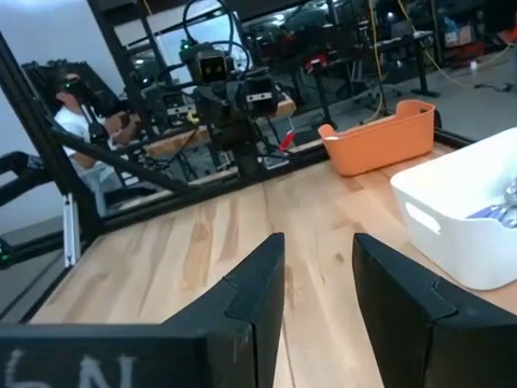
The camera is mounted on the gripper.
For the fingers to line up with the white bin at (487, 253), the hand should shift 14.9 cm right.
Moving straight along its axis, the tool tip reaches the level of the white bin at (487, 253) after 15.5 cm.
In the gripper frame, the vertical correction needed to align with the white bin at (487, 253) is 9.3 cm down.
